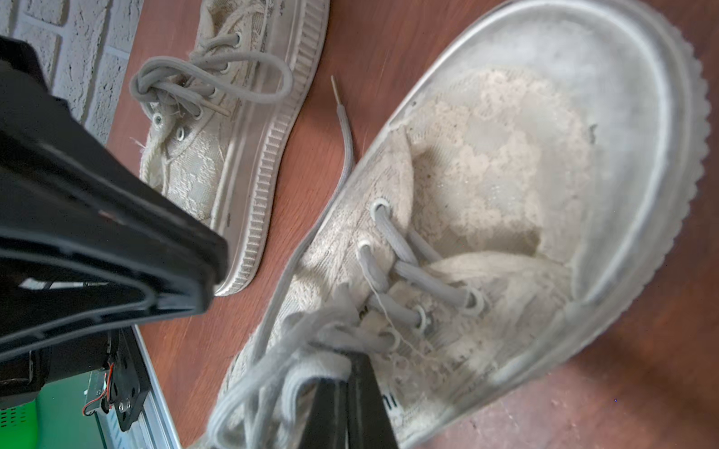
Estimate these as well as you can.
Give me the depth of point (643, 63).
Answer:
Depth: 0.066 metres.
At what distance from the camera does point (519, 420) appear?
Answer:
It's 0.129 metres away.
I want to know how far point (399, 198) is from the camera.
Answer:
Close to 0.103 metres.
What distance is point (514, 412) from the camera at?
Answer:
0.130 metres from the camera.
